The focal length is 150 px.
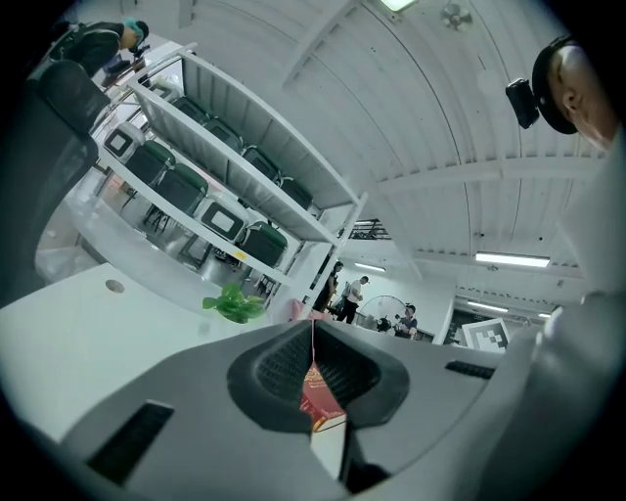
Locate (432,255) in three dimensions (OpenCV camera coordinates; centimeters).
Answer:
(281.0, 18.1, 292.4)

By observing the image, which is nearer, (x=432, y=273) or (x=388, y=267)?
(x=432, y=273)

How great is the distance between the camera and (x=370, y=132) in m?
1.55

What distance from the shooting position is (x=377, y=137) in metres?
1.57

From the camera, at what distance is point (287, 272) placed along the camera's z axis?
1615 mm

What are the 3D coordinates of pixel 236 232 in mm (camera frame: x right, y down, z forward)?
(-497, -102, 893)

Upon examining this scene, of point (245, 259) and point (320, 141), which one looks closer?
point (245, 259)

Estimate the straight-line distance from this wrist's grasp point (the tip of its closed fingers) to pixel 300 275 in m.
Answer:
1.43

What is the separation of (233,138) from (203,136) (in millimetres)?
237

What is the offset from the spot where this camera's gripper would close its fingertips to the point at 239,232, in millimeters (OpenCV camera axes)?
(-489, -157, 795)

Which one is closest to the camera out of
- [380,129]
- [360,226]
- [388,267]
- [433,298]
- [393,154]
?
[380,129]

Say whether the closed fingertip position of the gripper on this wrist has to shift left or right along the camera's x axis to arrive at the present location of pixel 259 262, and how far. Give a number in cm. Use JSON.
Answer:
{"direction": "left", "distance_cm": 32.1}

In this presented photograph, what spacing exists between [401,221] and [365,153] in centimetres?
161.9

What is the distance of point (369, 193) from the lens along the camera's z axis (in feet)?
7.27

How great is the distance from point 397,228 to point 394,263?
2.16 meters

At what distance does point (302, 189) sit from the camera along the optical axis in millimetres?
1088

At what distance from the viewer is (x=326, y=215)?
170.7 cm

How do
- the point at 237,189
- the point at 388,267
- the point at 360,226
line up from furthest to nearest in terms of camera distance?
1. the point at 360,226
2. the point at 388,267
3. the point at 237,189

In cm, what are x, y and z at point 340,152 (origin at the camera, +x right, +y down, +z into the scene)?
(39.7, -137.1, 187.8)

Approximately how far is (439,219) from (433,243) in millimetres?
806

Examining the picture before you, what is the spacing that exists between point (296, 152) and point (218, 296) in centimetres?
131.2

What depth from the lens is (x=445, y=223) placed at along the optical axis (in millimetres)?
2081

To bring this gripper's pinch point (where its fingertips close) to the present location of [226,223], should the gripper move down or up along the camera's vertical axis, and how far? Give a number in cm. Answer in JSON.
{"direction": "up", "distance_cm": 20.9}

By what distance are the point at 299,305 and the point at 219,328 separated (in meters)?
1.08

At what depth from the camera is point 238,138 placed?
800 millimetres

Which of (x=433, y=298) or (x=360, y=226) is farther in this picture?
(x=360, y=226)

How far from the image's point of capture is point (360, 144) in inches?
70.37
